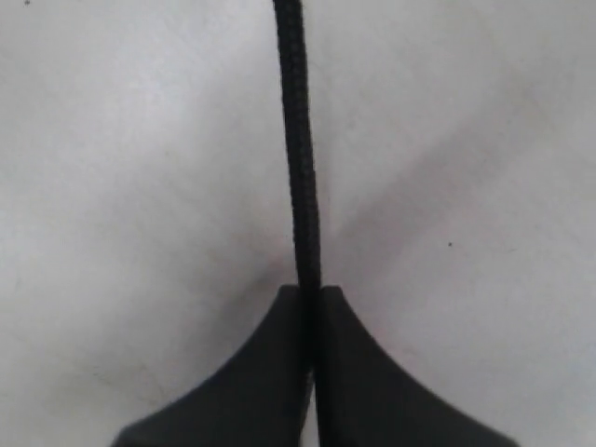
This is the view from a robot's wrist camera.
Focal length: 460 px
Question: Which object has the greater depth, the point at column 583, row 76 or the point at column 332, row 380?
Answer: The point at column 583, row 76

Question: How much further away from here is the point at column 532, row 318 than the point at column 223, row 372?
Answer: About 61 mm

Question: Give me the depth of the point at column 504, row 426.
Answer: About 145 mm

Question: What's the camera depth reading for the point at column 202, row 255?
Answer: About 127 mm

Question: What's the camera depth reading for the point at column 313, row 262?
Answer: About 127 mm

